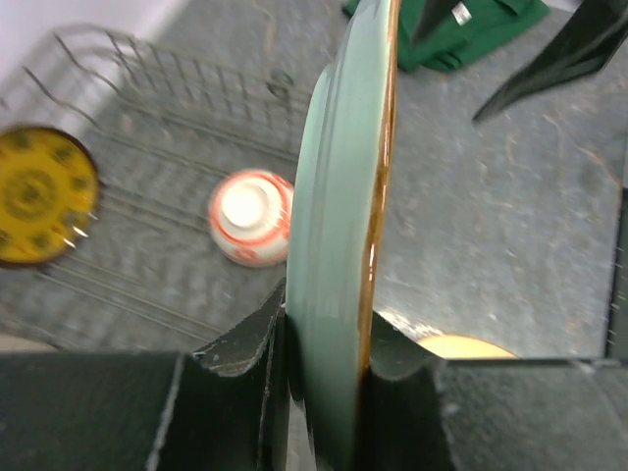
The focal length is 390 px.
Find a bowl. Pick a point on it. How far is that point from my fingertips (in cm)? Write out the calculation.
Where the fingertips would meet: at (315, 285), depth ≈ 14.9 cm
Bowl: at (249, 210), depth ≈ 40.0 cm
Ahead = object depth − fingertip depth = 40.0 − 14.9 = 25.1 cm
Right of the fingertips ≈ -7.1 cm
Down from the fingertips ≈ -4.6 cm
Distance = √(ahead² + right² + down²) = √(25.1² + (-7.1)² + (-4.6)²) = 26.5 cm
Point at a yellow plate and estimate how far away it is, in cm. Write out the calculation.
Pixel: (49, 176)
Opposite edges: (49, 128), (49, 260)
Apparent span = 260 − 128 = 132 px
Real span ≈ 14.4 cm
Distance = focal length × real span / apparent span = 390 × 14.4 / 132 = 42.5 cm
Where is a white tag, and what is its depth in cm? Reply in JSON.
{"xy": [463, 20], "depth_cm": 59.7}
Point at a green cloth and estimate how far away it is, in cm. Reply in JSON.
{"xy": [454, 46], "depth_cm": 56.7}
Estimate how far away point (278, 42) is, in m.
0.591
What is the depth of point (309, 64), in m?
0.575
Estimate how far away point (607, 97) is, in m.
0.569
